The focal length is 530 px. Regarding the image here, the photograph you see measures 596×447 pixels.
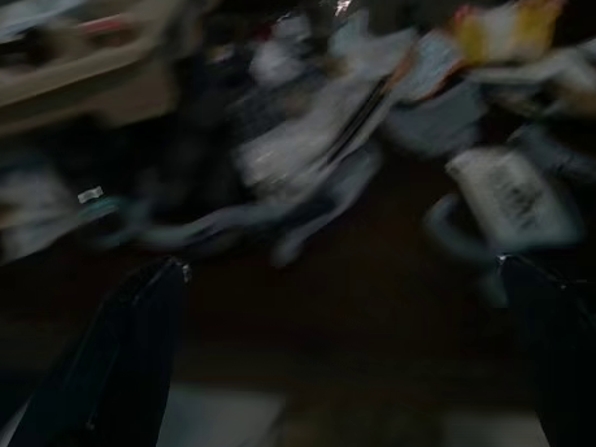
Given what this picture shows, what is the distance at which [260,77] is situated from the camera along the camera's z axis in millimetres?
408

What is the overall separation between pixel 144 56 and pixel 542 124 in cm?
30.2

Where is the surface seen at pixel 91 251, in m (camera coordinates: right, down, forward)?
(-0.130, 0.017, 0.331)

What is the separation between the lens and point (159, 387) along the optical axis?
0.294 ft

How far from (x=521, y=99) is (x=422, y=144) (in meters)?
0.097

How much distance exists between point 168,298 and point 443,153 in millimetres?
329

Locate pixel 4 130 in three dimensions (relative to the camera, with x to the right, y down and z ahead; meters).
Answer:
(-0.163, -0.052, 0.288)

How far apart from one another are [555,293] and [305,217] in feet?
0.810

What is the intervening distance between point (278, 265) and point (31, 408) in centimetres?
25.1

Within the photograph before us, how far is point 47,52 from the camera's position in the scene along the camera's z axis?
0.320 m

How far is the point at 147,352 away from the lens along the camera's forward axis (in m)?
0.085

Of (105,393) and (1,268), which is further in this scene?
(1,268)

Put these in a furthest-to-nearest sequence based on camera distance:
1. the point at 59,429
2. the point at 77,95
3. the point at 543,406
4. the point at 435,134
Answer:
the point at 435,134
the point at 77,95
the point at 543,406
the point at 59,429

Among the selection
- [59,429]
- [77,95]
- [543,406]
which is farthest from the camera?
[77,95]

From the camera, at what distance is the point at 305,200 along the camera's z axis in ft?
1.096

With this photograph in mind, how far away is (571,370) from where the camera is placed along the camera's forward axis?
82mm

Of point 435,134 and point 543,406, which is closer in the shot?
point 543,406

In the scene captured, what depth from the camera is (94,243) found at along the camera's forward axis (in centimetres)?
33.5

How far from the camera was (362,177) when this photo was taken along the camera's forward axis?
1.196ft

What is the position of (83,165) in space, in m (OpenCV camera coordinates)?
(-0.132, -0.036, 0.320)

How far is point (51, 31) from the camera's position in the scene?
31.8 cm

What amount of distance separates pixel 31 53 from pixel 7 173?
0.076 meters
